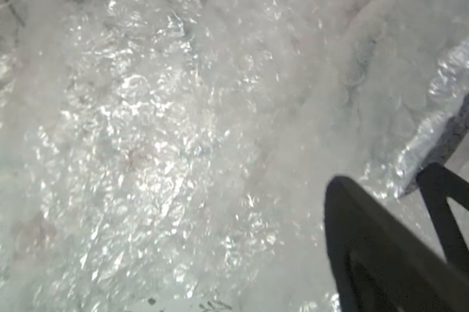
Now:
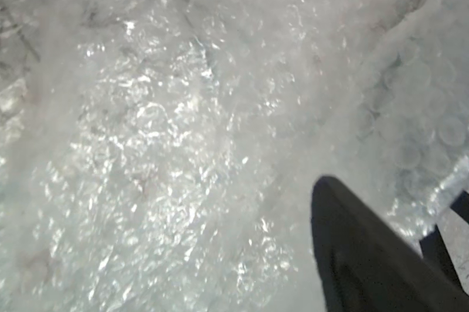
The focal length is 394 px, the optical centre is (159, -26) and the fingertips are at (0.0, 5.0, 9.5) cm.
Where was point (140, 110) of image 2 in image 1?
[124, 81]
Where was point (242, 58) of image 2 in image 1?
[219, 34]
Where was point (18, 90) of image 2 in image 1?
[10, 60]
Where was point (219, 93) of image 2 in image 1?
[198, 66]
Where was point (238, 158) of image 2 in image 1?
[220, 131]
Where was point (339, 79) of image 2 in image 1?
[316, 59]
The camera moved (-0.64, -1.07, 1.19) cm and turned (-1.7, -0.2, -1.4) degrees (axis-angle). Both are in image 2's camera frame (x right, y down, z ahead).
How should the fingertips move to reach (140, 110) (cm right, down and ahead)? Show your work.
Match in image 1: (124, 81)
Lens distortion: small
With the camera's turn undone = (124, 81) rotated by (1.7, 0.2, 1.4) degrees = (123, 68)
Shift in y = 68 - 110 = -42 px
Pixels from centre = 68 - (-26) = 94 px
Depth = (focal length * move down - pixels from centre * move ahead) / shift = (394 * (-1.07) - 94 * 1.19) / (-42) = (-421.58 - 111.86) / (-42) = -533.44 / (-42) = 12.7 cm
Right of the camera ≈ -0.6 cm
Down from the camera ≈ 4.1 cm
From the fingertips = (right, down, depth) - fingertips = (-0.6, 4.1, 12.7) - (0.0, 5.0, 9.5) = (-0.6, -0.9, 3.2) cm
Between the fingers? no
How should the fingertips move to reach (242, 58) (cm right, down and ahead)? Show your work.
Match in image 1: (219, 34)
Lens distortion: small
With the camera's turn undone = (219, 34) rotated by (1.7, 0.2, 1.4) degrees = (219, 24)
Shift in y = 24 - 58 = -34 px
Pixels from centre = 24 - (-26) = 50 px
Depth = (focal length * move down - pixels from centre * move ahead) / shift = (394 * (-1.07) - 50 * 1.19) / (-34) = (-421.58 - 59.5) / (-34) = -481.08 / (-34) = 14.1 cm
Right of the camera = (x - centre x) * depth / focal length = (242 - 159) * 14.1 / 394 = 3.0 cm
Down from the camera = (y - centre y) * depth / focal length = (58 - (-26)) * 14.1 / 394 = 3.0 cm
From the fingertips = (right, down, depth) - fingertips = (3.0, 3.0, 14.1) - (0.0, 5.0, 9.5) = (3.0, -2.0, 4.6) cm
Between the fingers? no
